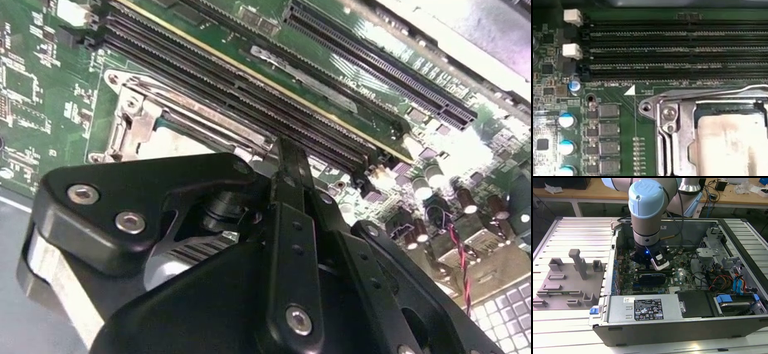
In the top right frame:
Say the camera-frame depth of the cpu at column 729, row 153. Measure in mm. Roughly 174 millimetres.
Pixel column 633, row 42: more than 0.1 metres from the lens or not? Yes
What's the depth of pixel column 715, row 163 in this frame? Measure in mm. It's roughly 173 millimetres from the lens.
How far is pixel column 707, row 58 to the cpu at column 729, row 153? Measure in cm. ~5.9 centimetres
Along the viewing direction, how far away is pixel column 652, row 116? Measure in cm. About 18.2 centimetres from the camera.
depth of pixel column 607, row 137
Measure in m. I'd estimate 0.178 metres.
